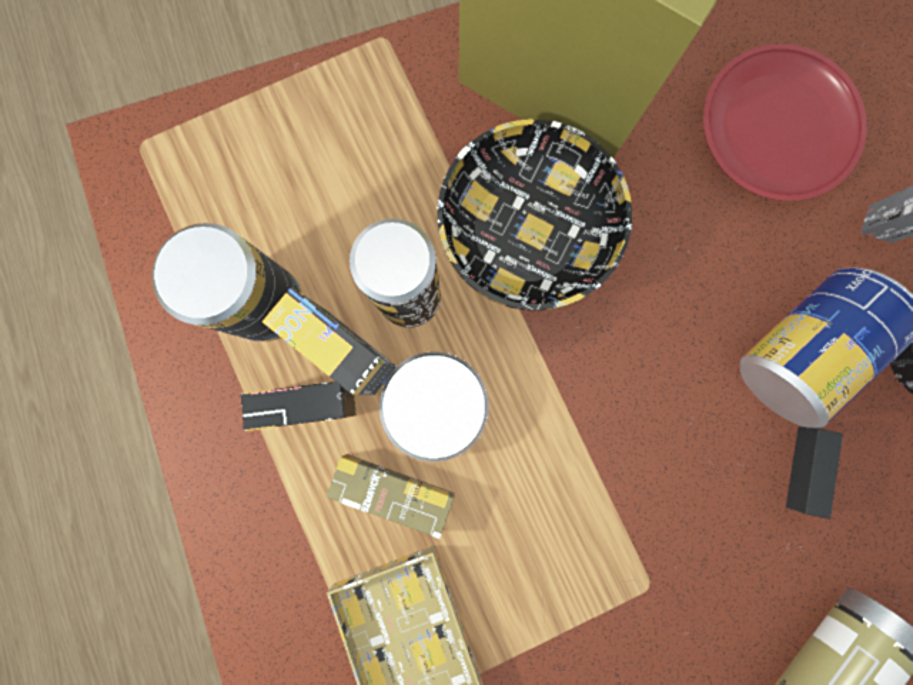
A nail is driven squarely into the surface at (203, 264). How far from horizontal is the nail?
90°
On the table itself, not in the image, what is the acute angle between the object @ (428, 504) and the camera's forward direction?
72°
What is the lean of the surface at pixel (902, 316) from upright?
80°
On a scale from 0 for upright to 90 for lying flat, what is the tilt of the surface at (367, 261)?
90°
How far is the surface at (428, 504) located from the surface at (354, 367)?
0.14 m
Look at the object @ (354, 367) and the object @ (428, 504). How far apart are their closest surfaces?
0.05 m
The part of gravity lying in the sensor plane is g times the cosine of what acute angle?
85°
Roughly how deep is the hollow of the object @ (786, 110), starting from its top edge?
0.01 m
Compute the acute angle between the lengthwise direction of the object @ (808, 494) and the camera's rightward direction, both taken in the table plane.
78°
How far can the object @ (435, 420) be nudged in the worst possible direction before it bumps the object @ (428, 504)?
0.02 m
